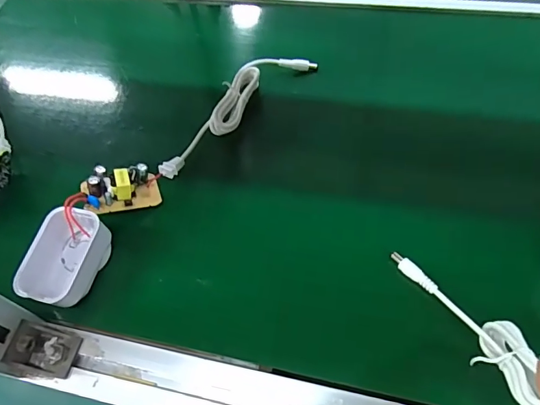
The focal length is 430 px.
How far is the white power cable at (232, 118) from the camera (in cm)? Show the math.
Endpoints: (156, 176), (309, 60)
Physical size ≈ 18.2 cm
Size in pixels = sqrt((309 - 156)^2 + (176 - 60)^2) = 192 px
Distance = focal length * physical size / size in pixels = 430 * 18.2 / 192 = 40.8 cm
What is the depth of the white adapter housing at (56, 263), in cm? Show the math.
Endpoints: (91, 211), (42, 302)
Physical size ≈ 7.8 cm
Size in pixels = sqrt((91 - 42)^2 + (302 - 211)^2) = 103 px
Distance = focal length * physical size / size in pixels = 430 * 7.8 / 103 = 32.6 cm
